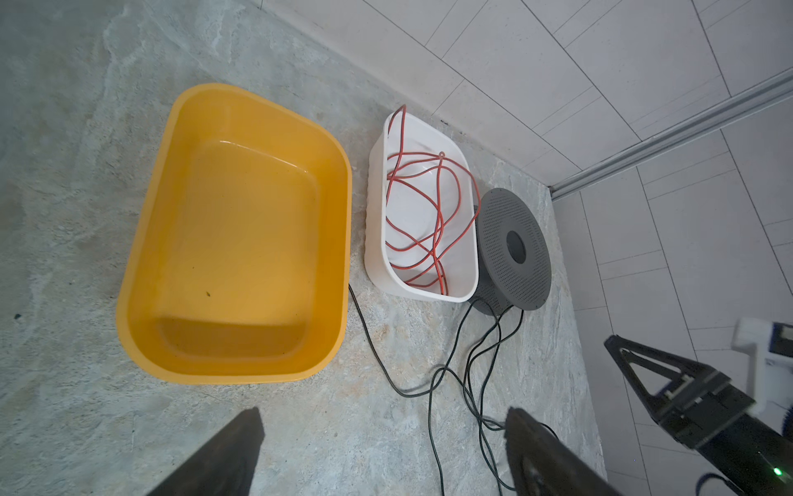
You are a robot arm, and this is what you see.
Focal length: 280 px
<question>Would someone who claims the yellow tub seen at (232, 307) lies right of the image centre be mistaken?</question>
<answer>yes</answer>
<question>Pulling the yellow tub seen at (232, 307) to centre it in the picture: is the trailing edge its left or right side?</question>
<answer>left</answer>
